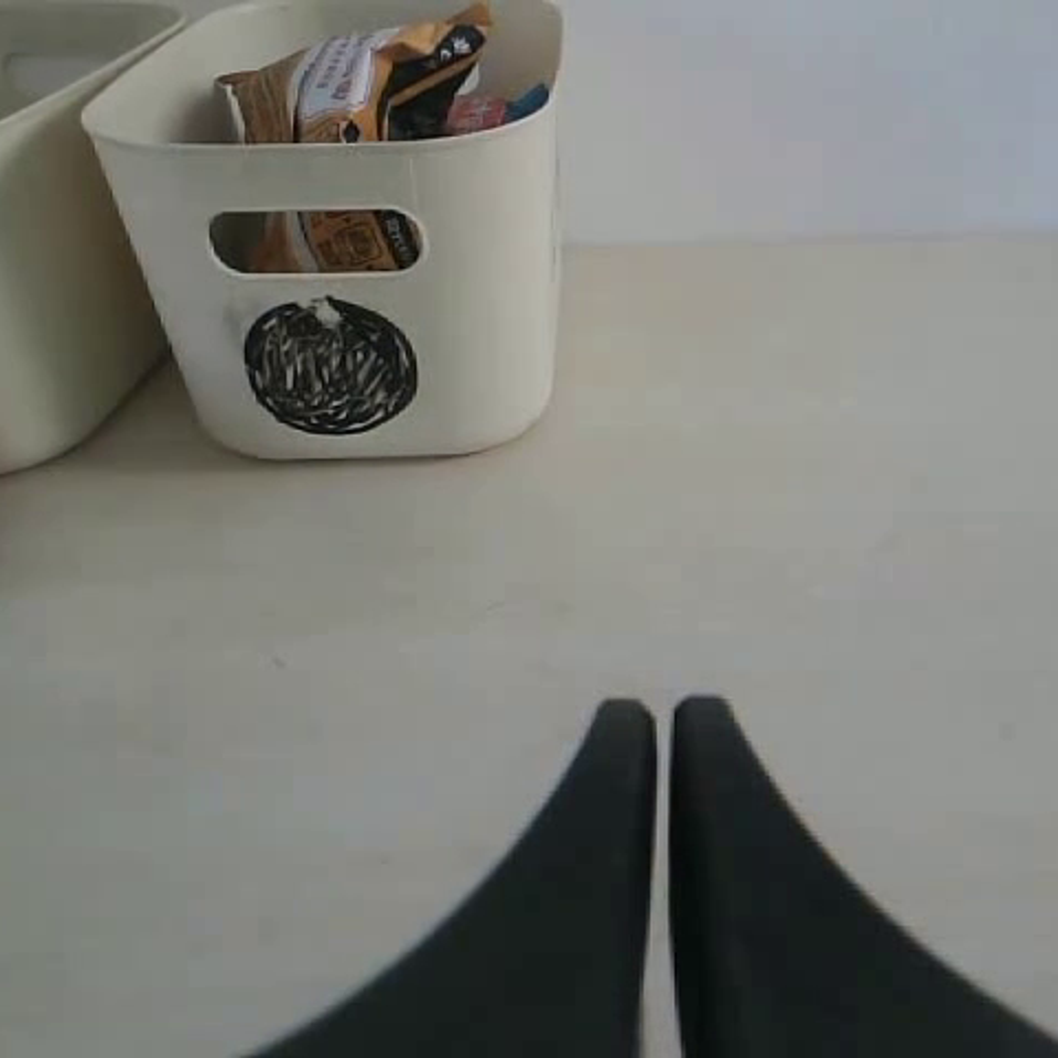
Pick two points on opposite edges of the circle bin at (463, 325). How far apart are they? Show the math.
Physical size ~ 16.3 cm
Edges: (128, 229), (558, 229)
Size in the image = 558 - 128 = 430 px
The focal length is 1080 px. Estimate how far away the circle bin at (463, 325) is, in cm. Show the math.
Depth = focal length * physical size / size in the image = 1080 * 16.3 / 430 = 40.9 cm
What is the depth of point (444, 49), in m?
0.481
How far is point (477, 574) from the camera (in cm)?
41.8
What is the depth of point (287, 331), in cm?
43.2
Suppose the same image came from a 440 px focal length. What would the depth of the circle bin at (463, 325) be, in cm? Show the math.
Depth = focal length * physical size / size in the image = 440 * 16.3 / 430 = 16.7 cm
